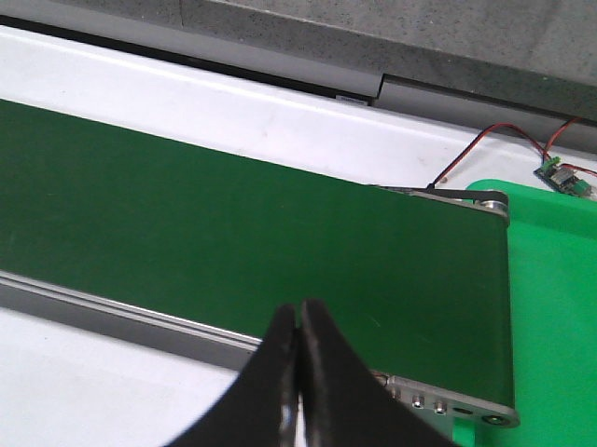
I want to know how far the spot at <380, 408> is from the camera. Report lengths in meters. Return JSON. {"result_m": 0.068}
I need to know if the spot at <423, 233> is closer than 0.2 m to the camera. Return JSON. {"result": false}
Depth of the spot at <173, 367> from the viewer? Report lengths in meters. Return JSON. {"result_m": 0.335}
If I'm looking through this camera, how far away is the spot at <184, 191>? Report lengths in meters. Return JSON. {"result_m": 0.350}
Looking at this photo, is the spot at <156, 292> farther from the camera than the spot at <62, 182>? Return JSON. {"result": false}
